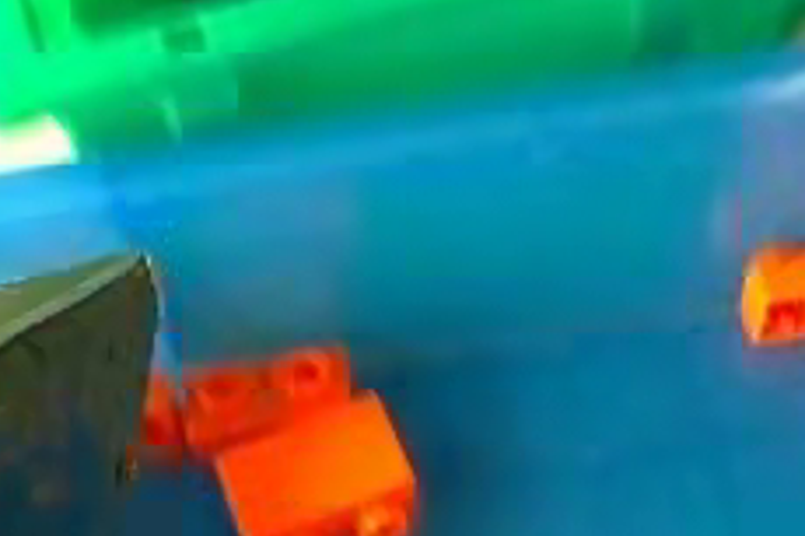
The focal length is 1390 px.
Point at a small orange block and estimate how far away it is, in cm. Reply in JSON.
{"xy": [320, 485], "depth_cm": 24.0}
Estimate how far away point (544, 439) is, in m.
0.259
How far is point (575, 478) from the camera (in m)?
0.255
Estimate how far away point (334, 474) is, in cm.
24.0
